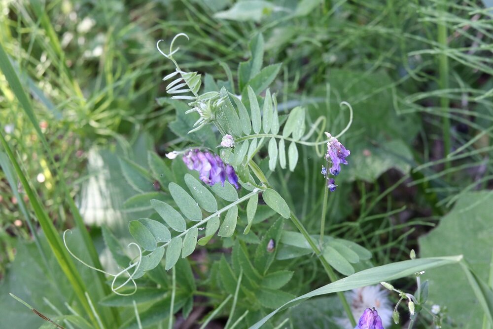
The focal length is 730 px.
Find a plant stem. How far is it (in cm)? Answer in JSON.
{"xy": [324, 265], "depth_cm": 34.3}
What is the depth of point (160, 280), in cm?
38.2
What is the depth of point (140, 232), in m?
0.329
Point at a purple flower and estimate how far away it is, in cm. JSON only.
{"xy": [210, 167], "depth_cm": 31.5}
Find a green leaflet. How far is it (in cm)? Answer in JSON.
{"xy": [254, 110], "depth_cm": 32.9}
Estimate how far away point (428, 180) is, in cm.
50.8
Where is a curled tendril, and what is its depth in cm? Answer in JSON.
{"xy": [106, 273], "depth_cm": 33.2}
